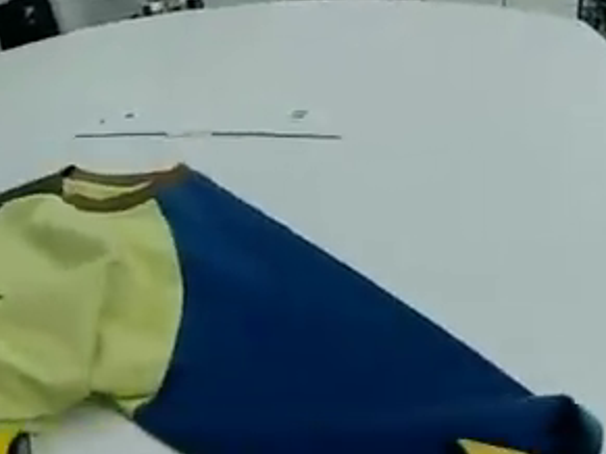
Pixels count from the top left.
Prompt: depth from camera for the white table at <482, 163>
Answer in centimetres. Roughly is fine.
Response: Somewhere near 34cm.

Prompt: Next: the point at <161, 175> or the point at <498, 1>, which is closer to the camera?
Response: The point at <161, 175>, it seems.

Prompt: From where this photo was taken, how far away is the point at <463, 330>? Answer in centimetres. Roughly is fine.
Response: Its depth is about 22cm.

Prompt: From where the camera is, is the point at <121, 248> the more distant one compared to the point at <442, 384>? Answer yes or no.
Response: Yes.

